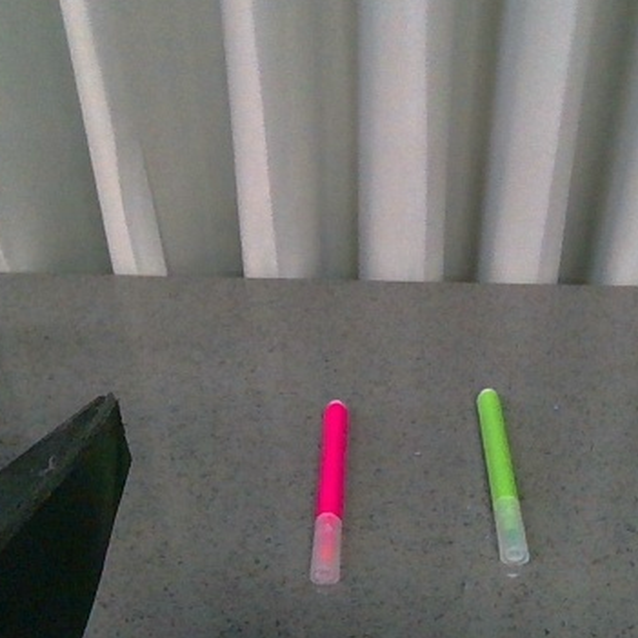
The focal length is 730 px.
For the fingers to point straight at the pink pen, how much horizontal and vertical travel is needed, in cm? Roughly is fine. left by 2, down by 26
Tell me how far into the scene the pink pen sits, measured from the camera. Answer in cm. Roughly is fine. 43
